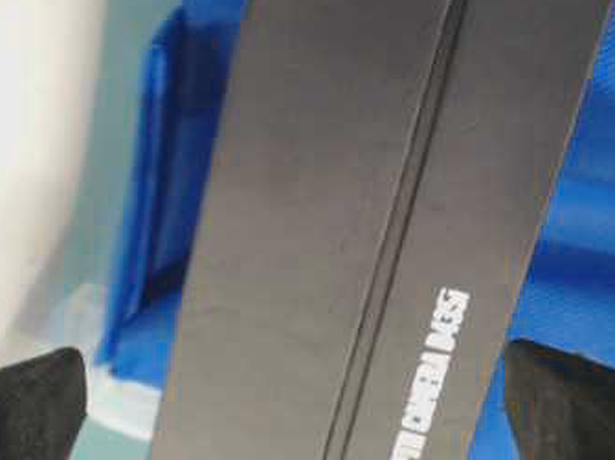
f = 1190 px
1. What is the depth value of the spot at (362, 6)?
182 millimeters
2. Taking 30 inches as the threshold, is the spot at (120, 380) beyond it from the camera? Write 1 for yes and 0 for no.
0
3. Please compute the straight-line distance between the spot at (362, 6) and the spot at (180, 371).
68 millimeters
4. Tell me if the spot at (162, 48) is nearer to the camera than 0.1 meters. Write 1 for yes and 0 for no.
0
